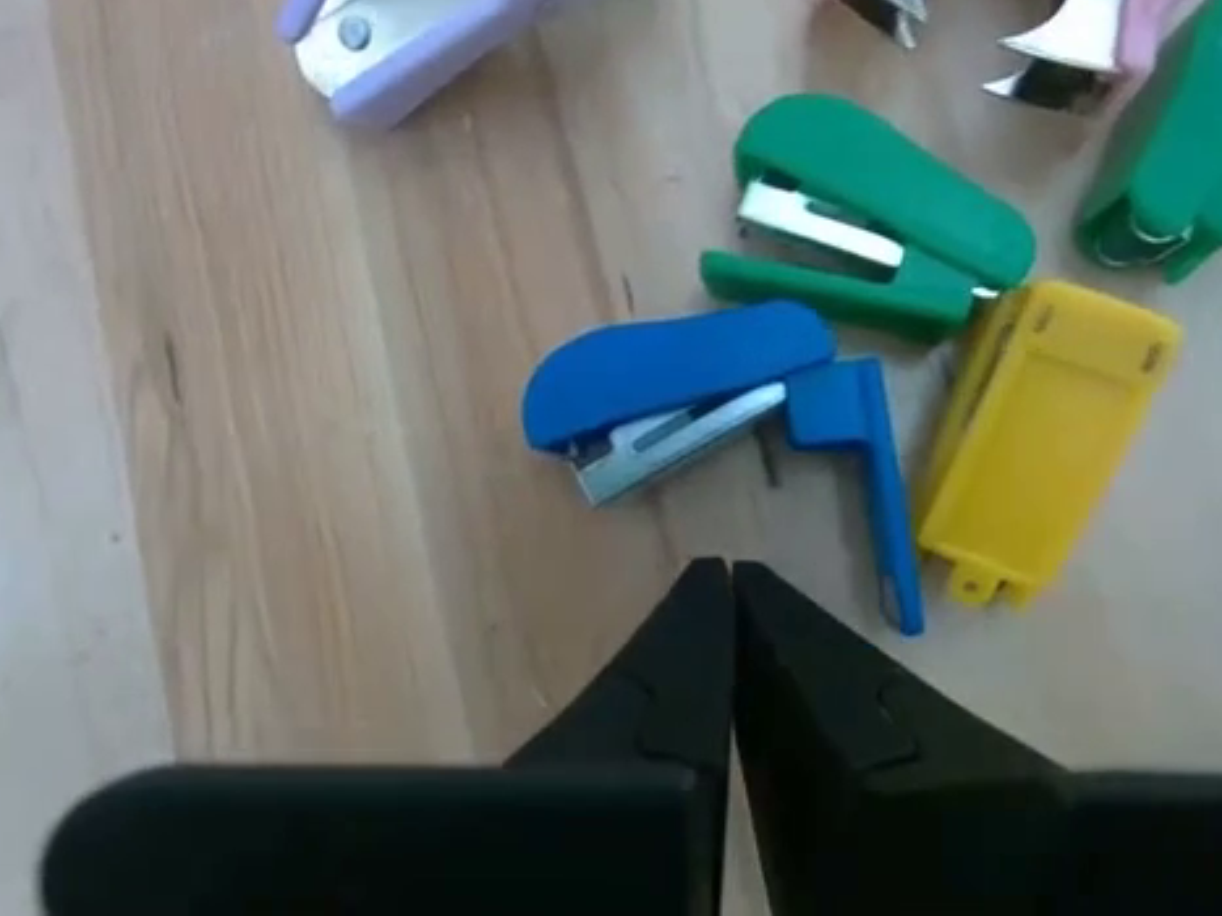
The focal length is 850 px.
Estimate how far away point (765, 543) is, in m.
0.116
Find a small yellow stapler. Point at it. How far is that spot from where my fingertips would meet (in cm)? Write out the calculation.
Where the fingertips would meet: pixel (732, 592), depth ≈ 10.9 cm
Small yellow stapler: pixel (1071, 354), depth ≈ 9.5 cm
Ahead = object depth - fingertip depth = 9.5 - 10.9 = -1.4 cm
Right of the fingertips ≈ 3.7 cm
Down from the fingertips ≈ -2.9 cm
Total distance = √(ahead² + right² + down²) = √((-1.4)² + 3.7² + (-2.9)²) = 4.9 cm
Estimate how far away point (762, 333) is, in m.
0.104
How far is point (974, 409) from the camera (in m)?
0.097
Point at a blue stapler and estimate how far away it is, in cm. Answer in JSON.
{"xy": [645, 393], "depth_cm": 10.5}
